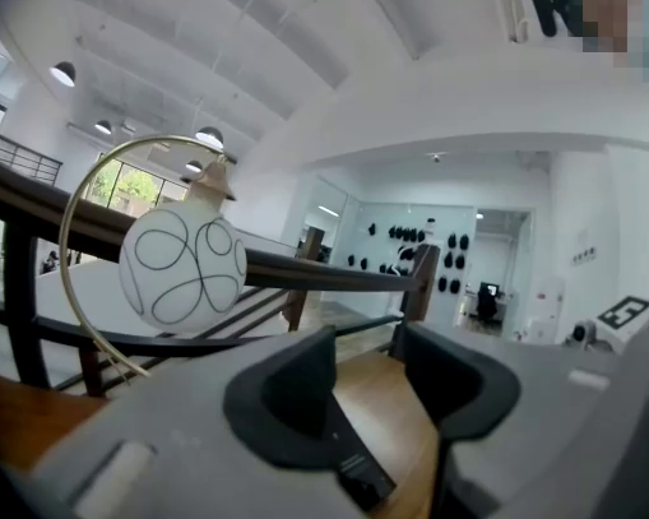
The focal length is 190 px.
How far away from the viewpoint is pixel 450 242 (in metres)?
3.082

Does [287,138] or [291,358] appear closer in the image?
[291,358]

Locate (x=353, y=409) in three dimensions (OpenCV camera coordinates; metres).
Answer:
(0.059, 0.394, 0.443)

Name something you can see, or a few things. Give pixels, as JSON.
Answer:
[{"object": "phone", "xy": [362, 482]}]

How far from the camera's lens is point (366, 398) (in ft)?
1.610

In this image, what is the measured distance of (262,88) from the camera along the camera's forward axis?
3.160 m

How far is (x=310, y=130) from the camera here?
9.468 ft

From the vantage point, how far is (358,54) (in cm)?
192.3

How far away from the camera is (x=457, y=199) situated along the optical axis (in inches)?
114.67

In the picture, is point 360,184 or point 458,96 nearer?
point 458,96

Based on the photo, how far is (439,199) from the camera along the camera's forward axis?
3158mm

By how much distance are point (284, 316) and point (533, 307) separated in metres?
3.605

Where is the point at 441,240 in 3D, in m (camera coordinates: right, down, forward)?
(2.209, -0.320, 3.202)

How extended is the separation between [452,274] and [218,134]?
5.078 metres

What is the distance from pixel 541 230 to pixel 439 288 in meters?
2.079

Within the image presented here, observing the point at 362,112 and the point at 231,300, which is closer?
the point at 231,300

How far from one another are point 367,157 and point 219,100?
13.396 ft

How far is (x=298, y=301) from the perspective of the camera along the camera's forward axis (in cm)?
231.5
